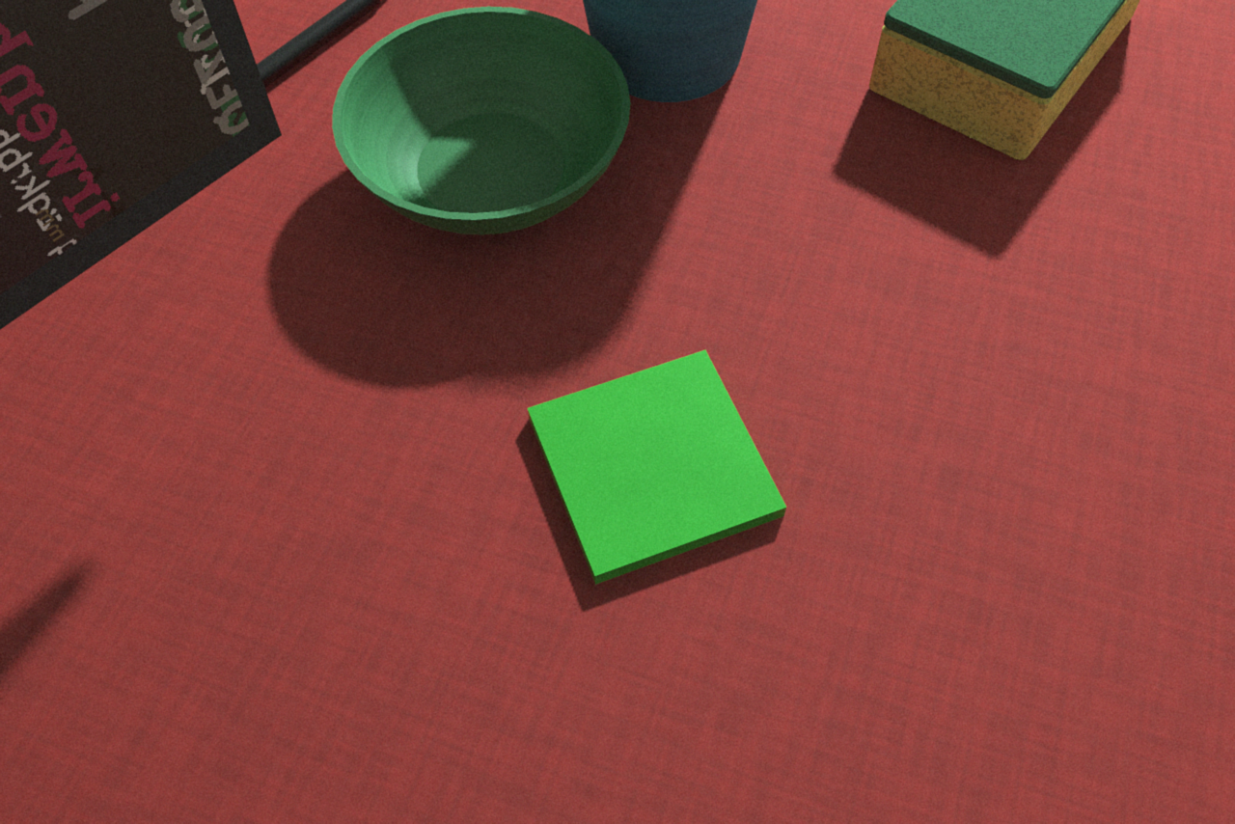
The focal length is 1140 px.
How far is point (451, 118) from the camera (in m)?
0.460
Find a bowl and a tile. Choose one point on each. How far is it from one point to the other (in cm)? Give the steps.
Bowl: pixel (481, 118), depth ≈ 46.2 cm
Tile: pixel (653, 465), depth ≈ 37.5 cm
Gap across the image ≈ 15.3 cm
Depth gap = 46.2 − 37.5 = 8.7 cm
Straight-line distance = √(gap across the image² + depth gap²) = √(15.3² + 8.7²) = 17.6 cm
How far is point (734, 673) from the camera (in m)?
0.345
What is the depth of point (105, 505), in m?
0.376
